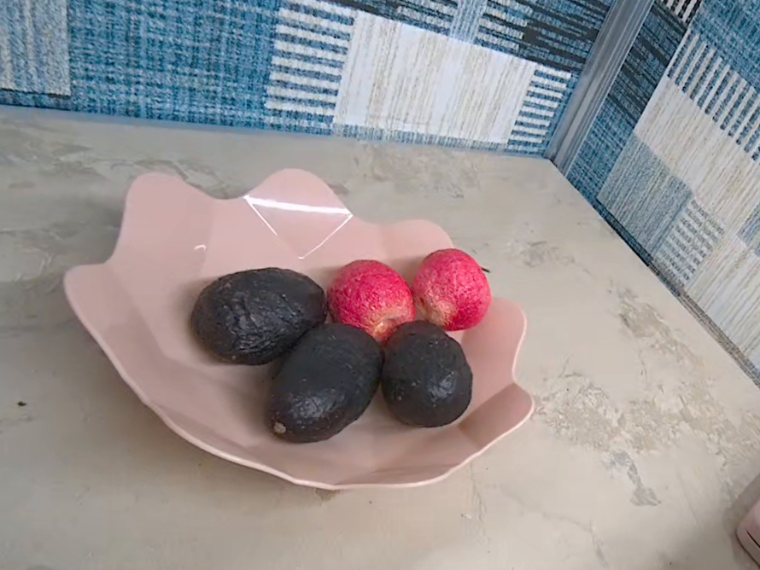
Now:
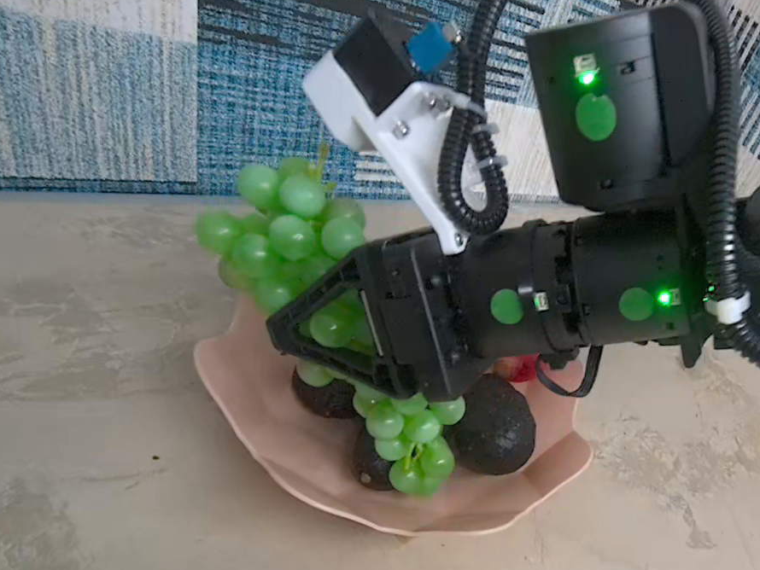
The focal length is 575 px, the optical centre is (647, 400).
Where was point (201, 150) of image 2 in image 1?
[75, 58]
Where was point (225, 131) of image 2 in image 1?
[103, 37]
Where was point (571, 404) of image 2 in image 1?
[511, 355]
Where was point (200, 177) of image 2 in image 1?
[74, 89]
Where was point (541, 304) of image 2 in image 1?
moved
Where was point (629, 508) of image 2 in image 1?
[572, 465]
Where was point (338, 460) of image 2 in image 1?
[247, 408]
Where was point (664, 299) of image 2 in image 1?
moved
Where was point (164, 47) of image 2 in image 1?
out of view
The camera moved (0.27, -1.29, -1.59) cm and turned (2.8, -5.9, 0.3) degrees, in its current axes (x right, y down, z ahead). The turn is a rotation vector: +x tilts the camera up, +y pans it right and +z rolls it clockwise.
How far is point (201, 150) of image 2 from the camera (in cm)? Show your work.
In image 1: (75, 58)
Lens distortion: small, but non-square pixels can throw off triangulation
Depth by eye ≈ 49.4 cm
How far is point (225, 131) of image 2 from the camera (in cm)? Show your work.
In image 1: (103, 37)
Lens distortion: small, but non-square pixels can throw off triangulation
Depth by eye ≈ 49.8 cm
